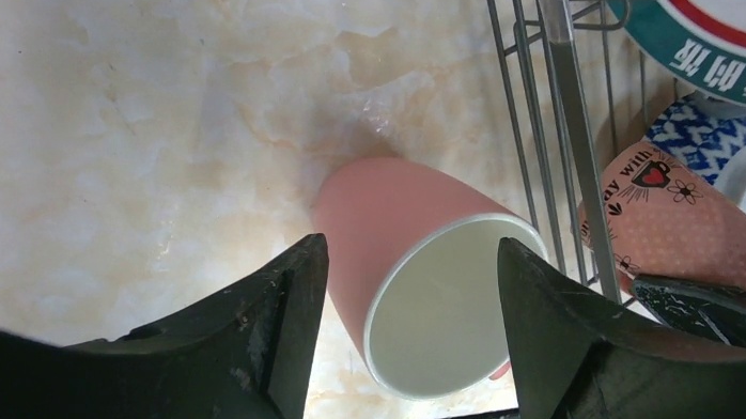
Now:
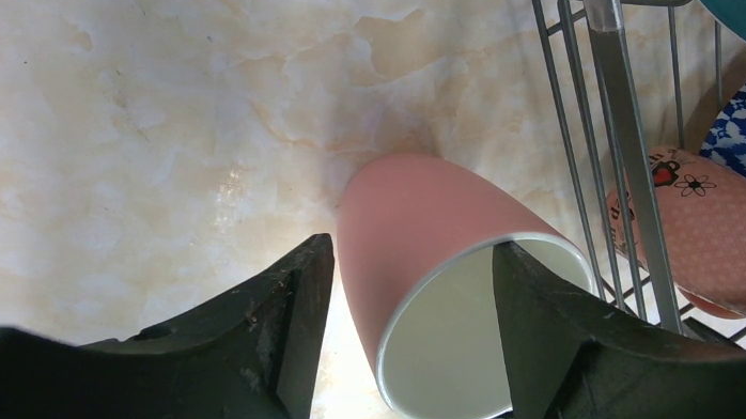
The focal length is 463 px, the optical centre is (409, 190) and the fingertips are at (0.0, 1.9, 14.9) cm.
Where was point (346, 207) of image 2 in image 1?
[321, 208]
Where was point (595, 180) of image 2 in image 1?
[545, 190]
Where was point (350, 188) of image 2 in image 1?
[324, 189]
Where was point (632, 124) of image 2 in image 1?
[584, 135]
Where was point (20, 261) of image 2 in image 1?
out of view
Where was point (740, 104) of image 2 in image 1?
[659, 129]
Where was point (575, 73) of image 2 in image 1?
[529, 91]
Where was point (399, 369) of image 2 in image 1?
[382, 347]
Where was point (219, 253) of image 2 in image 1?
[195, 249]
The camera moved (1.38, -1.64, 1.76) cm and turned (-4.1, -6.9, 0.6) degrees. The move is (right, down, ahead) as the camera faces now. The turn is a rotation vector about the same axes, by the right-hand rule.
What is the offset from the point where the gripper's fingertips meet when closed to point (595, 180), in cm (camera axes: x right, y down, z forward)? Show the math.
Same point in image 1: (545, 190)
Lens distortion: small
With the camera's turn undone = (545, 190) rotated by (4.1, 6.9, -0.6) degrees = (608, 154)
Shift in y = 154 - 180 = -26 px
Pixels from centre = 154 - 190 = -36 px
Depth = (focal length * move down - pixels from centre * move ahead) / shift = (463 * (-1.64) - (-36) * 1.76) / (-26) = (-759.32 - (-63.36)) / (-26) = -695.96 / (-26) = 26.8 cm
Right of the camera = (x - centre x) * depth / focal length = (595 - 409) * 26.8 / 463 = 10.8 cm
Down from the camera = (y - centre y) * depth / focal length = (180 - 190) * 26.8 / 463 = -0.6 cm
Offset = (right, down, depth) - fingertips = (10.8, -0.6, 26.8) - (0.0, 1.9, 14.9) = (10.8, -2.5, 11.9) cm
Between the fingers? no
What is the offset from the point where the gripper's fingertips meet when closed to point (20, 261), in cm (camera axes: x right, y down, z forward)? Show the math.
Same point in image 1: out of view, so can't triangulate
Estimated depth ~ 18.9 cm
Right of the camera ~ -16.1 cm
Down from the camera ~ 3.0 cm
Offset = (right, down, depth) - fingertips = (-16.1, 3.0, 18.9) - (0.0, 1.9, 14.9) = (-16.1, 1.1, 4.0) cm
Between the fingers? no
